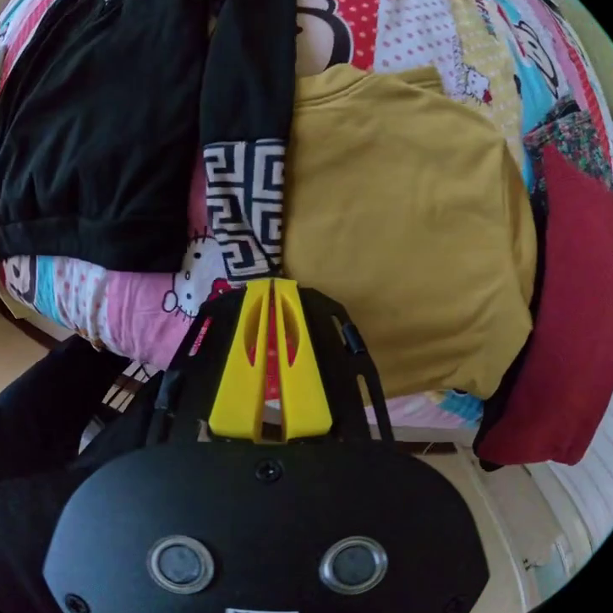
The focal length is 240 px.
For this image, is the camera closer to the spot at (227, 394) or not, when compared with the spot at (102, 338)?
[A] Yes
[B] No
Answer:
A
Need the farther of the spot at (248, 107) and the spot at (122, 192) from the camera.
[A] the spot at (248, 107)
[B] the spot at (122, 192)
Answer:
B
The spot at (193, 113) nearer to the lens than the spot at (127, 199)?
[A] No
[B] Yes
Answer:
B
